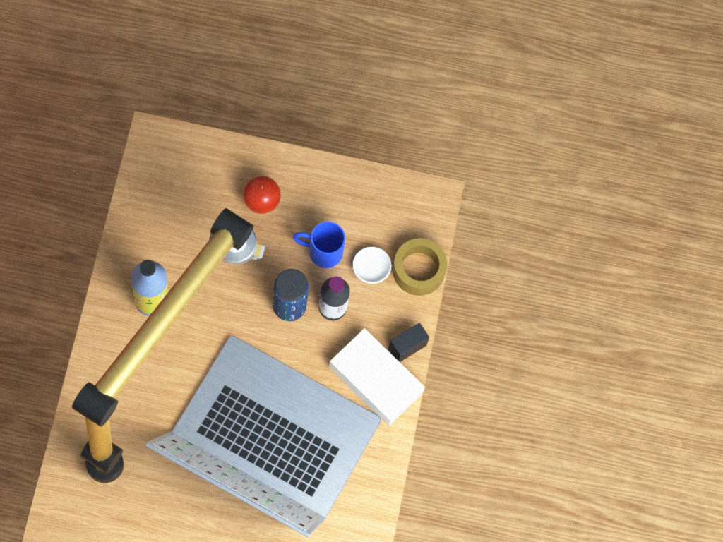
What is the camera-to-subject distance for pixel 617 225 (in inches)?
190.01

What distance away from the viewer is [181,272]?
13.104 ft

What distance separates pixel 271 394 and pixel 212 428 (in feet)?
0.449

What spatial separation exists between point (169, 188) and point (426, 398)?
95.0 centimetres

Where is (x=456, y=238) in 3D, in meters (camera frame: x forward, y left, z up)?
(4.789, -0.232, 0.080)

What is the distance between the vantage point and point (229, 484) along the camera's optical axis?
3.678 m

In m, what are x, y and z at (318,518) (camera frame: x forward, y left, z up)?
(3.797, 0.084, -0.480)

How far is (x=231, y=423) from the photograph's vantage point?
153.13 inches

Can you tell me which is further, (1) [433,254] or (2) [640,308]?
(2) [640,308]

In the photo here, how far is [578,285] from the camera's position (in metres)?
4.771

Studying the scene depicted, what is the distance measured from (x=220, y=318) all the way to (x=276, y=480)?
35.6 centimetres

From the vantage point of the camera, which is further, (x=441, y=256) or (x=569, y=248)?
(x=569, y=248)

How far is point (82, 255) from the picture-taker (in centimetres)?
471.3

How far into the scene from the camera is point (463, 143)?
15.971ft

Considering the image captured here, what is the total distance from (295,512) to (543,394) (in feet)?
3.631

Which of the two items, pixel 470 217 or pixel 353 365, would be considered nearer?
pixel 353 365

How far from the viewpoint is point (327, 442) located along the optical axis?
388.9cm

